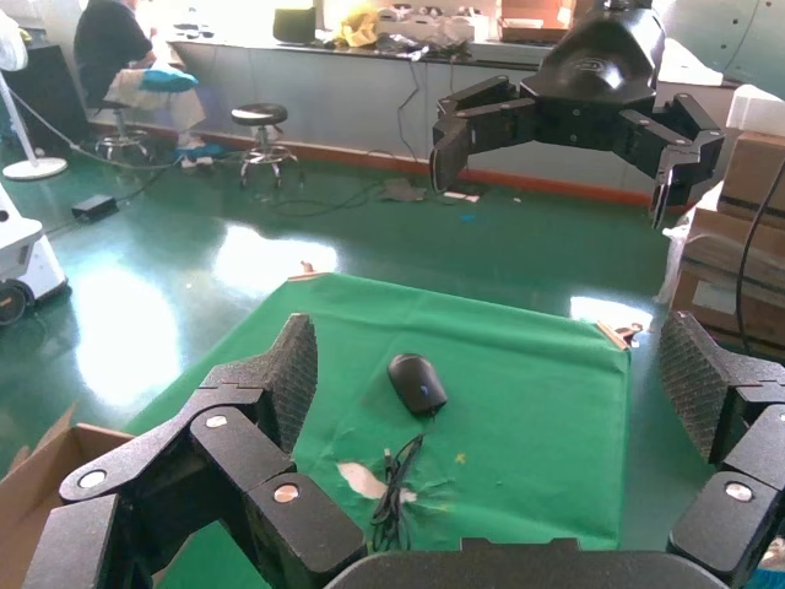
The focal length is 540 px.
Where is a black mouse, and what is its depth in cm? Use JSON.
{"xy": [413, 374], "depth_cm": 67.2}
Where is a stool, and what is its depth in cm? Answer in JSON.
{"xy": [254, 115], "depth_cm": 281.6}
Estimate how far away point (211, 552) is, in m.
0.52
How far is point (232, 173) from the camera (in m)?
3.17
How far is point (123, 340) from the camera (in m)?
1.85
